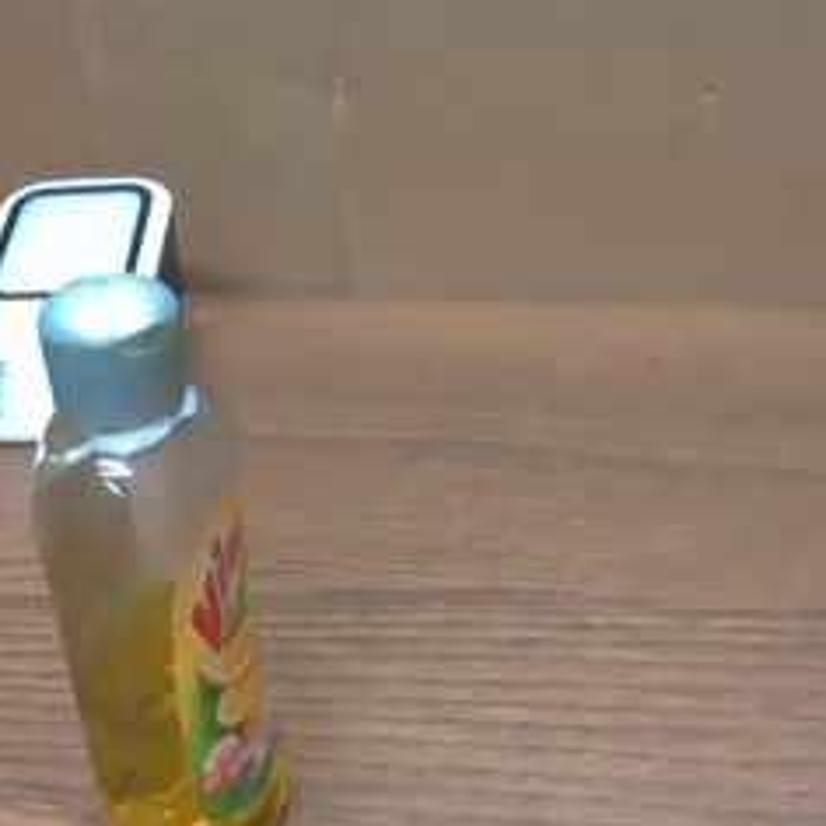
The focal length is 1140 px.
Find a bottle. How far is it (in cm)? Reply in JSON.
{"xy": [134, 484], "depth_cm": 24.9}
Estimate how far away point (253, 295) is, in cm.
66.9
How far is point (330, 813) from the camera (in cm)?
32.0
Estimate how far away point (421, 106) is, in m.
0.60
